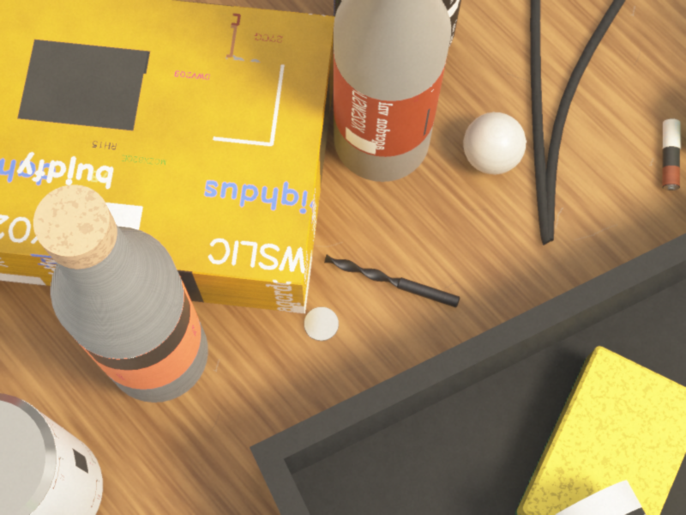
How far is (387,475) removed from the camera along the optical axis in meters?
0.651

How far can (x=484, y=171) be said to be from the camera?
69.3cm

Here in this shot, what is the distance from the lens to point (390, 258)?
693mm

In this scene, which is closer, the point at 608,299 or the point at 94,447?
the point at 608,299

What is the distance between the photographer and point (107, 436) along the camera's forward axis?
2.165ft

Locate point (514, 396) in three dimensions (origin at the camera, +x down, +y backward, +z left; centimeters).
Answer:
(8.0, -66.6, -9.9)

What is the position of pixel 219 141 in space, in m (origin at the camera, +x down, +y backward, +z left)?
(-0.066, -0.649, 0.070)

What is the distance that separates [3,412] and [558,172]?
0.362m

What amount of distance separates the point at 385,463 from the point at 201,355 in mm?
121

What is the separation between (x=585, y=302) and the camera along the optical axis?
23.94 inches

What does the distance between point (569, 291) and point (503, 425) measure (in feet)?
0.319

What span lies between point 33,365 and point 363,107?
246 mm

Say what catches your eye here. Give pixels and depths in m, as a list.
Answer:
- coin (321,324): 0.679 m
- ball (494,143): 0.678 m

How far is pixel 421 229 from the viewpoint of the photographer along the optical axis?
699 millimetres

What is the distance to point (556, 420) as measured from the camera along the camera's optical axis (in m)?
0.662

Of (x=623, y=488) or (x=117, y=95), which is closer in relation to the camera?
(x=623, y=488)

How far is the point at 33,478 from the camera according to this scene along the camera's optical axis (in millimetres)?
532

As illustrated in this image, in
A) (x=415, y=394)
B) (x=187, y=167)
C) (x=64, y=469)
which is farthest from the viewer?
(x=187, y=167)
